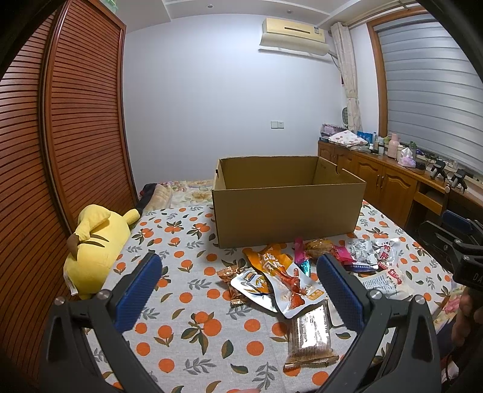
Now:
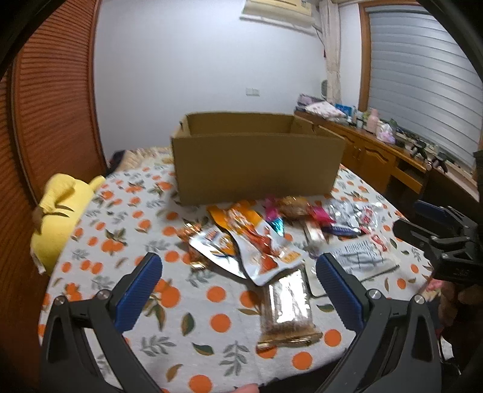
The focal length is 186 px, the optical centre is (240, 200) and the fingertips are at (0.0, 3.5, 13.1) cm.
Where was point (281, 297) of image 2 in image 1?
[306, 327]
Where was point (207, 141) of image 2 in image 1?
[244, 194]
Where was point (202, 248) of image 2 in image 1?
[241, 288]
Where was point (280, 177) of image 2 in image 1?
[308, 222]
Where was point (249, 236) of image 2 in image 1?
[281, 277]
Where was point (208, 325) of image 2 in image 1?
[244, 350]
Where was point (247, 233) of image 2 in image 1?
[279, 274]
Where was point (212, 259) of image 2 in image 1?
[250, 297]
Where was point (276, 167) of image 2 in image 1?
[304, 213]
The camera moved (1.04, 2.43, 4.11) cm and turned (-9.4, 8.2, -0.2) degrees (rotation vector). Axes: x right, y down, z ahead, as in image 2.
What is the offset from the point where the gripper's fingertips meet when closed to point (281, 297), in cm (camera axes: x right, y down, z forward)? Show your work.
Match in image 1: (306, 327)
Lens distortion: too large to triangulate
Depth by eye ~ 16.0 cm
Right of the camera ~ 4.0 cm
Down from the camera ~ 9.4 cm
From the fingertips = (right, down, depth) - fingertips = (4.0, 9.4, 16.0) - (0.0, 3.5, 13.1) = (4.0, 5.9, 2.9) cm
Between the fingers? no
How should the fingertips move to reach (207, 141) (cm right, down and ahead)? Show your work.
Match in image 1: (244, 194)
Lens distortion: too large to triangulate
Depth by eye ~ 24.8 cm
Right of the camera ~ -4.5 cm
Down from the camera ~ -8.2 cm
From the fingertips = (right, down, depth) - fingertips = (-4.5, -8.2, 24.8) - (0.0, 3.5, 13.1) = (-4.5, -11.7, 11.7) cm
Between the fingers? no
